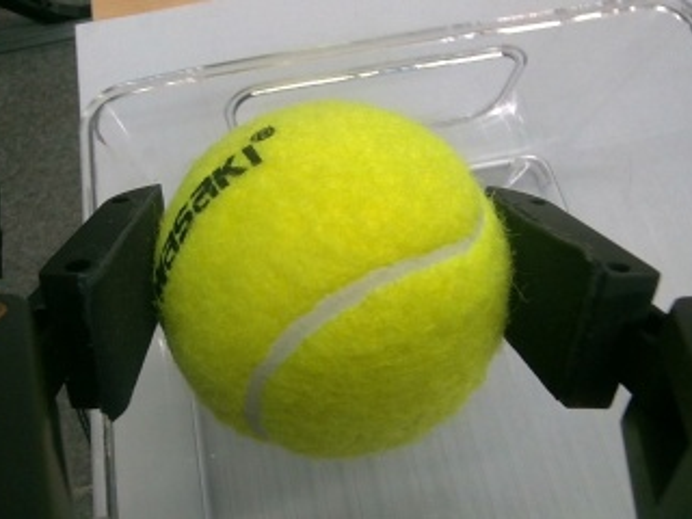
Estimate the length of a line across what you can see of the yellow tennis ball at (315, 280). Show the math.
True span ≈ 6.5 cm
Edges: (161, 280), (509, 280)
Apparent span = 509 − 161 = 348 px
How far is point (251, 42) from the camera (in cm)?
21.5
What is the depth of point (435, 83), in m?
0.193
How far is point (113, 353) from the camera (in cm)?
8.0
